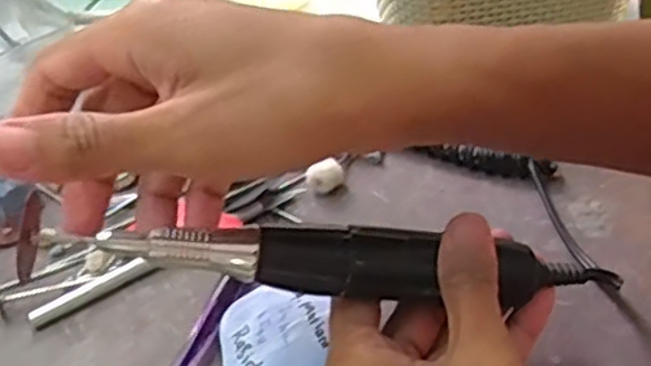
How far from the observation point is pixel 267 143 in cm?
23.2

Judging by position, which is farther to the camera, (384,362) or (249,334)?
(249,334)

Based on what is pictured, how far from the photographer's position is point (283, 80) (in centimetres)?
22.9

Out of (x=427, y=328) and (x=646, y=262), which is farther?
(x=646, y=262)

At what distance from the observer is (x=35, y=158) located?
23.4cm

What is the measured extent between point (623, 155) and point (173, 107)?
0.169m

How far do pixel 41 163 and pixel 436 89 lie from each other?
0.118 meters

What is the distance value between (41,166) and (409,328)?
14.2 cm

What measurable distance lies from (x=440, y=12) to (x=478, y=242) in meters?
0.203

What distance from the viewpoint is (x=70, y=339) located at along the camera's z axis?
1.184 feet

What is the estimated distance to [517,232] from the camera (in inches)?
14.66

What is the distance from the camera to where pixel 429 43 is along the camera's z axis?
235mm

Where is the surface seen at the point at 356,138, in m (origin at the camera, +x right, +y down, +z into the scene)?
(0.010, -0.014, 0.236)

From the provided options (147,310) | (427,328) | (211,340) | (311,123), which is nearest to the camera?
(311,123)

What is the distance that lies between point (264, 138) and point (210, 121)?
0.054 feet

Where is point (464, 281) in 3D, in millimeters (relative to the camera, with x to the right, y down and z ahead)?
(48, 34, 261)

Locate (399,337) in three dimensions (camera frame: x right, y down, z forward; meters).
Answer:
(0.029, 0.060, 0.294)

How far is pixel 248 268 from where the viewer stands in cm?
27.1

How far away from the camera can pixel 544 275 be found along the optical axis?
295 mm

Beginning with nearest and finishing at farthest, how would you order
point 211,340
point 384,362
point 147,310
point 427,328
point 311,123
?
point 311,123 → point 384,362 → point 427,328 → point 211,340 → point 147,310

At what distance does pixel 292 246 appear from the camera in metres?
0.270

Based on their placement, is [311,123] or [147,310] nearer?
[311,123]

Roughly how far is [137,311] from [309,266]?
0.131m
